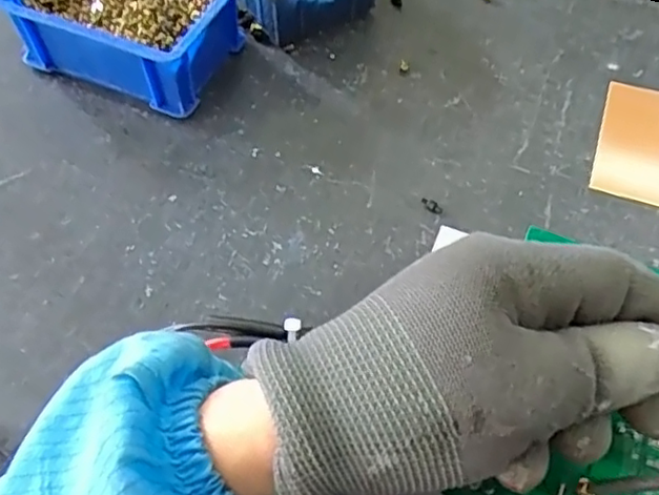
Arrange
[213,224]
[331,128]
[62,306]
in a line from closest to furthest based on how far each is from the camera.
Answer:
1. [62,306]
2. [213,224]
3. [331,128]

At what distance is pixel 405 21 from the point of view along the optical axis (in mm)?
511

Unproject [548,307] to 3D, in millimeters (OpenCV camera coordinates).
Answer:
(65, 18, 203)

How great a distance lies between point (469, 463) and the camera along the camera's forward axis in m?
0.183

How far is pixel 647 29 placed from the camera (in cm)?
50.8

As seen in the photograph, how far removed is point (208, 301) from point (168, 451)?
181 millimetres

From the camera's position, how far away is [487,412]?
180mm

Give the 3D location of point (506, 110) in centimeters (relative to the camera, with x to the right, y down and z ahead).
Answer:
(11.8, -9.2, 45.6)

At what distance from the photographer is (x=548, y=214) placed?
1.343 ft

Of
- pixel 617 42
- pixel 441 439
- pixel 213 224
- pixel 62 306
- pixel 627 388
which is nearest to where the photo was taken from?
pixel 441 439

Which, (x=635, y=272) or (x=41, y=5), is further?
(x=41, y=5)

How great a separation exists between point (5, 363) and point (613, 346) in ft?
0.951

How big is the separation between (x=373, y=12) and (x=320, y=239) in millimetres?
217

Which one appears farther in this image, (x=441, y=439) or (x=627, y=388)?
(x=627, y=388)

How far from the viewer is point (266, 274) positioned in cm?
38.0

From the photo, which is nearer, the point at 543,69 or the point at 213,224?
the point at 213,224

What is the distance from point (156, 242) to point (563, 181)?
0.836ft

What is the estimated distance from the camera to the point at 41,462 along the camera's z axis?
0.666ft

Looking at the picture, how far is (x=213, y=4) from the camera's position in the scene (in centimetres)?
43.5

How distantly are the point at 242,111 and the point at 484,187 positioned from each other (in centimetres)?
16.9

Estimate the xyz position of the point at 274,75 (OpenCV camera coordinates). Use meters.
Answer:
(-0.040, -0.124, 0.475)

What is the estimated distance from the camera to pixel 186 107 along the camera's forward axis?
44.3cm

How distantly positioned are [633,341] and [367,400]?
87 millimetres
